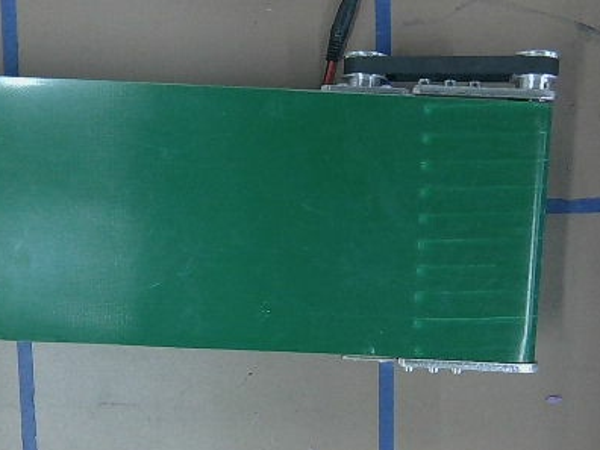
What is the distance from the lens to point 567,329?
1.520ft

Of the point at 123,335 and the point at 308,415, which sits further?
the point at 308,415

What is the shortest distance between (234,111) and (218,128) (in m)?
0.013

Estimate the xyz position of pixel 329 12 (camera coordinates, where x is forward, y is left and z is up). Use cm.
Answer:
(46.2, -1.9, 13.6)

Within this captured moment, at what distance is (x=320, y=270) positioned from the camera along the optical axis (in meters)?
0.403

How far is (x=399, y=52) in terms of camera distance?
0.461 m

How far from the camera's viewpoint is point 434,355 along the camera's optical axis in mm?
401

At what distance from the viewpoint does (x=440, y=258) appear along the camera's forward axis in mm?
399

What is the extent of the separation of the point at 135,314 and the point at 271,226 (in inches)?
3.74

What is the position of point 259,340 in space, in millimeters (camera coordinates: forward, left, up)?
(407, 23, -67)

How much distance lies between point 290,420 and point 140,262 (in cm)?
15.3

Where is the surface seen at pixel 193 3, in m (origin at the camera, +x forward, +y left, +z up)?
(0.465, 0.068, 0.142)

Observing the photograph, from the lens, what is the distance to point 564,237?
1.514ft

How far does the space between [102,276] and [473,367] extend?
224 mm

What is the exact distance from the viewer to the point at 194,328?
1.340 ft

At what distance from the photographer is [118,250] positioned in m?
0.409

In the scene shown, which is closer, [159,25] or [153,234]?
[153,234]

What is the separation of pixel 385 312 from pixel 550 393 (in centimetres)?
15.1

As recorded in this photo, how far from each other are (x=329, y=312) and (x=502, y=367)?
0.106 m

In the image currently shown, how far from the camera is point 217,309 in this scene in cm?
40.8

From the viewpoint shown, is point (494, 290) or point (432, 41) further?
point (432, 41)
